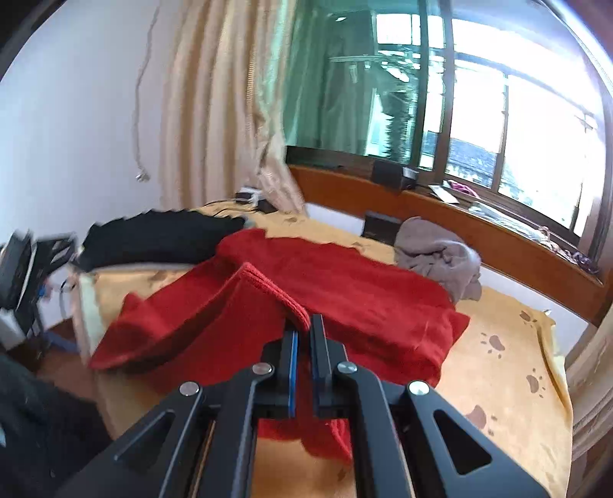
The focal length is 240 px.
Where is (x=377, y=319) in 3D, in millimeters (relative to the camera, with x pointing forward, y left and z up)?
(326, -112, -84)

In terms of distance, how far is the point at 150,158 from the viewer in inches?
39.23

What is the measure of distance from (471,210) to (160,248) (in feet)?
2.364

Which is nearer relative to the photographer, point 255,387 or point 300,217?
point 255,387

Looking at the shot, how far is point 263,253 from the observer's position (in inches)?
18.45

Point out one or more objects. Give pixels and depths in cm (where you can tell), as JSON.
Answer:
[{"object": "bed", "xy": [517, 383]}, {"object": "crumpled grey garment", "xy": [441, 257], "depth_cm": 44.9}, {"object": "red sweater", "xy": [345, 291], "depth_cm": 38.9}, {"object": "large window", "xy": [479, 96]}, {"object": "dark garment", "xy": [161, 238], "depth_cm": 44.2}, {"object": "dark rack", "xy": [23, 276]}]

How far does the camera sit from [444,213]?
50.0 cm

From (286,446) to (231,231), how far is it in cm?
42.4

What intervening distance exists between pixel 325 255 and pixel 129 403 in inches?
17.66

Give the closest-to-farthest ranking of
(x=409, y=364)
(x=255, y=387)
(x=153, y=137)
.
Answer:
1. (x=255, y=387)
2. (x=409, y=364)
3. (x=153, y=137)

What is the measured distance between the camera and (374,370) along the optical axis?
260 millimetres

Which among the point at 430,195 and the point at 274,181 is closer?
the point at 430,195

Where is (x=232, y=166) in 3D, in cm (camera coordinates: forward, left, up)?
(88.4, 28.4, 39.5)

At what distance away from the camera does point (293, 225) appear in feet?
2.294

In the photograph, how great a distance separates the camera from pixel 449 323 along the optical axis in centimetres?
31.5

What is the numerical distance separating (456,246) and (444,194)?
0.669 feet

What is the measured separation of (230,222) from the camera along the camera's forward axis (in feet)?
1.714

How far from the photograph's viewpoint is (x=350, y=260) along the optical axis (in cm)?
49.3
